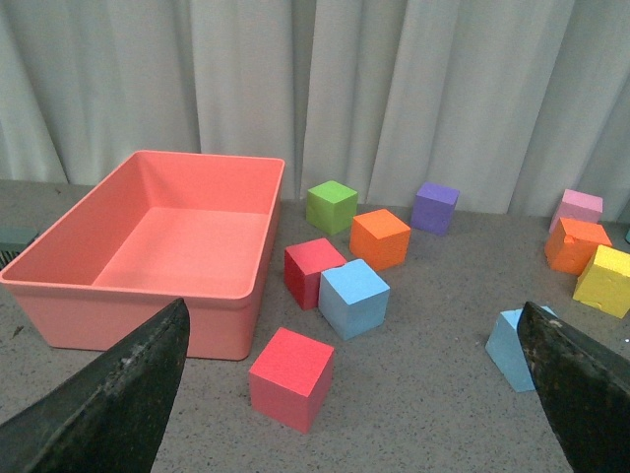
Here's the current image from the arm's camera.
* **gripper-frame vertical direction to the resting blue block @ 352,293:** down
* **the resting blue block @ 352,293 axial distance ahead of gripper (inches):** 10.5
